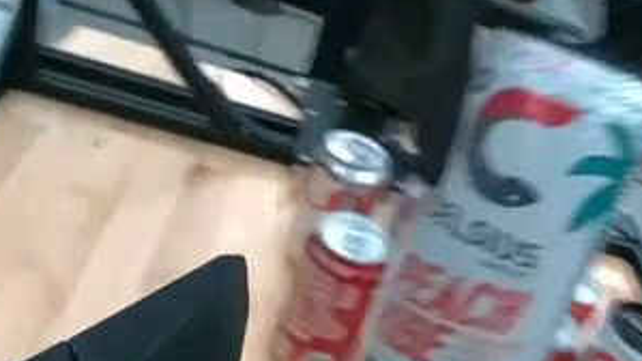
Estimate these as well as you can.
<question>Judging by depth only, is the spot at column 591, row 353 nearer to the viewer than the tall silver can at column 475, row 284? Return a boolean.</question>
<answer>False</answer>
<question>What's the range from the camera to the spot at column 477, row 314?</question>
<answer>19.9 cm.</answer>
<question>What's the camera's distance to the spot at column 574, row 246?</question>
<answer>19.0 cm.</answer>
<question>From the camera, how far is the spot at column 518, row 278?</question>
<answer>19.3 cm.</answer>
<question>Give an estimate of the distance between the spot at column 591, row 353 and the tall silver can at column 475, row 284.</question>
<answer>30.4 cm.</answer>
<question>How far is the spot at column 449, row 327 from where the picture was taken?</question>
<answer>20.3 cm.</answer>
